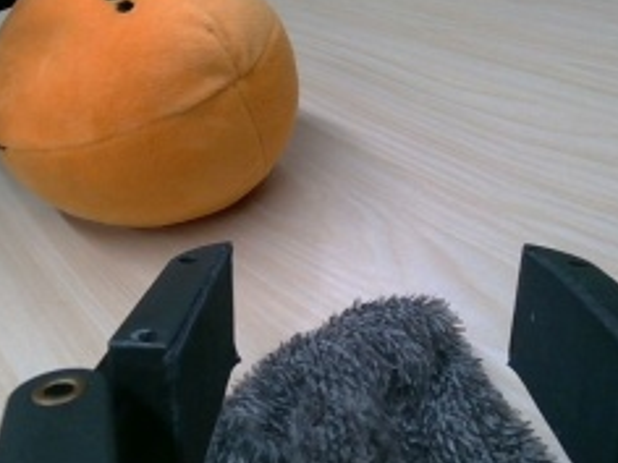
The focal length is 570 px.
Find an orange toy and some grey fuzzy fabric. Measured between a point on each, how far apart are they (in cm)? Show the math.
Orange toy: at (124, 92), depth ~ 20.3 cm
Grey fuzzy fabric: at (378, 459), depth ~ 13.1 cm
Offset in the image plane ~ 13.3 cm
Depth offset = 20.3 - 13.1 = 7.2 cm
Straight-line distance = sqrt(offset in the image plane**2 + depth offset**2) = sqrt(13.3**2 + 7.2**2) = 15.1 cm
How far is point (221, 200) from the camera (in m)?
0.242
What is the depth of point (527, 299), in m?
0.095
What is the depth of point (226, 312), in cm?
9.8
